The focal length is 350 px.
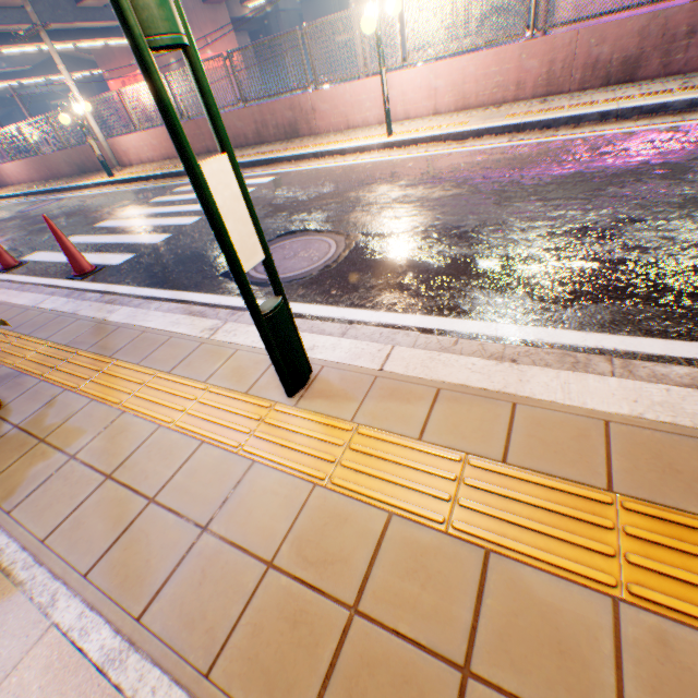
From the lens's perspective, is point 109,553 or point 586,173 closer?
point 109,553

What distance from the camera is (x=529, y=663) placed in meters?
0.93

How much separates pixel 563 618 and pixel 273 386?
5.12 feet

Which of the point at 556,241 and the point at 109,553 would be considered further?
the point at 556,241

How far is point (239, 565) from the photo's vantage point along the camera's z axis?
4.20 feet

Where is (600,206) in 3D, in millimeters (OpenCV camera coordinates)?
(2463, -1395, 3420)

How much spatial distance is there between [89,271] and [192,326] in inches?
135

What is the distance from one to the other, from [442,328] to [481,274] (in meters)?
0.80

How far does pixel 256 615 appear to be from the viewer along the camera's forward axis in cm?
115

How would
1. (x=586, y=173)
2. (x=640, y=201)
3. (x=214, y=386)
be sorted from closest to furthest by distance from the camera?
(x=214, y=386) < (x=640, y=201) < (x=586, y=173)

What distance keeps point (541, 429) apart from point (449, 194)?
12.9 feet

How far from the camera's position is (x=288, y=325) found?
5.72ft

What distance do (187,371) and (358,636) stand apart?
71.2 inches

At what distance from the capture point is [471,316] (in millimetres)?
2484

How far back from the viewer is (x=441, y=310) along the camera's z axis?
2619 millimetres

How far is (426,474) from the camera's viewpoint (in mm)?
1402

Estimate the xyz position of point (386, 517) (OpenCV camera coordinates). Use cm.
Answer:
(14, 63, 131)

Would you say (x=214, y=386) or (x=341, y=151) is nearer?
(x=214, y=386)

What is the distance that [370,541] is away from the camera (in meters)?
1.25

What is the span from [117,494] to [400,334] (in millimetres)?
1855

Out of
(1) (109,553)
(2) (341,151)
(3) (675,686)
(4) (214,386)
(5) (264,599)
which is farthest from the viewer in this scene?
(2) (341,151)

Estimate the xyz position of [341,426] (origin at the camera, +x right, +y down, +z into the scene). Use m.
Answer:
(-0.03, 0.37, 1.67)

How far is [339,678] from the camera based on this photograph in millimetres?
987
